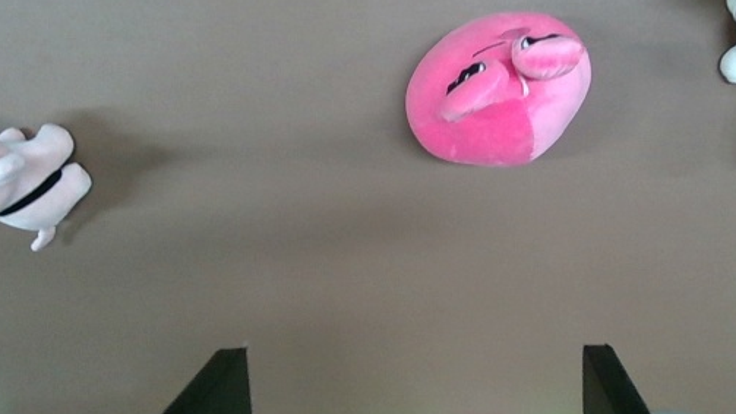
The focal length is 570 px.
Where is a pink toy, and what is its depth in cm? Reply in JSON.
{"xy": [495, 94], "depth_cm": 48.7}
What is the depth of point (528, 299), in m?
0.69
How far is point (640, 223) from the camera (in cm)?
66.9
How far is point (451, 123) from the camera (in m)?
0.53
